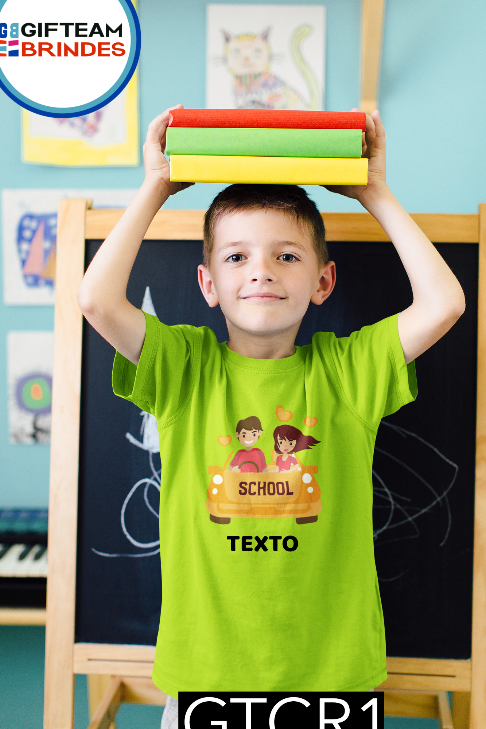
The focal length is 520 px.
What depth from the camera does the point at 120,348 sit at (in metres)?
0.74

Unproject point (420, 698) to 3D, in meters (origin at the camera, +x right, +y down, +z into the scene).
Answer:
(0.37, 0.70, 1.09)

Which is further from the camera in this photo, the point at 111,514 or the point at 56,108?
the point at 56,108

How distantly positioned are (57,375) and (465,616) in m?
0.83

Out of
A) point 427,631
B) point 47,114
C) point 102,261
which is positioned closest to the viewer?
point 102,261

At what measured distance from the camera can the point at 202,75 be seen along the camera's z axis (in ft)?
4.13

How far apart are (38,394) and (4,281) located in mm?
314

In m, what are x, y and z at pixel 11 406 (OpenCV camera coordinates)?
(-0.62, 0.11, 1.41)

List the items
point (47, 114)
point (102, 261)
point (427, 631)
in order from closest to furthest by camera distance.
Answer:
1. point (102, 261)
2. point (427, 631)
3. point (47, 114)

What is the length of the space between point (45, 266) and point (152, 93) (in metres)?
0.52

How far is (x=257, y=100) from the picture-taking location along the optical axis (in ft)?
4.04

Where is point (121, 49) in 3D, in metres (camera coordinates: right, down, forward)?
(-0.28, -0.73, 1.18)

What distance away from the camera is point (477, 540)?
89cm

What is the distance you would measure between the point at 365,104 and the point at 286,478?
92 centimetres

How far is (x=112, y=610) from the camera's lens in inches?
36.7

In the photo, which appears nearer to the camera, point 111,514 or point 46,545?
point 111,514

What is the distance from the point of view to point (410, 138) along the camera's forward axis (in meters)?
1.25

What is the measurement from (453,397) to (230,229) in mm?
496

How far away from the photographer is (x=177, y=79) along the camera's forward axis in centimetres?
126

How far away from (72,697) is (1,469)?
0.69 metres

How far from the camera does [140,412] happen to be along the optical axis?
948 mm

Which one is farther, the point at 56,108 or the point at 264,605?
the point at 56,108

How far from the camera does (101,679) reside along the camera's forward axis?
1.20 meters
